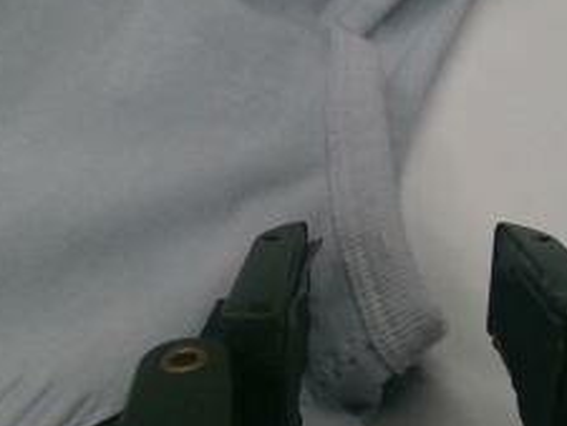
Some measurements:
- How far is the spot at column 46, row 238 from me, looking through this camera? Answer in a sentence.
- Relative to the camera, the spot at column 46, row 238 sits at a depth of 5.2 inches.
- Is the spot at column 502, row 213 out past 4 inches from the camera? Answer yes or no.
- Yes
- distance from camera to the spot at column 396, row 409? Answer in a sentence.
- In camera coordinates, the spot at column 396, row 409 has a depth of 4.2 inches.
